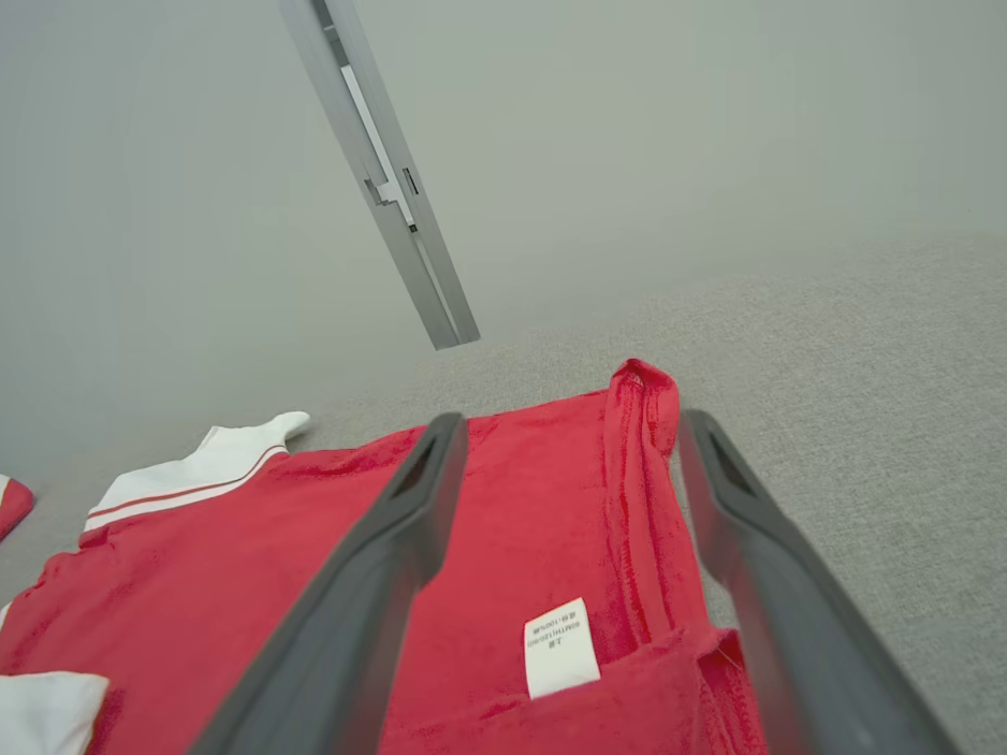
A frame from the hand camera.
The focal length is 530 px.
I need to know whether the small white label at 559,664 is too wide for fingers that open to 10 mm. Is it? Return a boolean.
true
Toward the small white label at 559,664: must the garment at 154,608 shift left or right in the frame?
right
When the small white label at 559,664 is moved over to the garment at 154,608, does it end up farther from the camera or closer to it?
farther
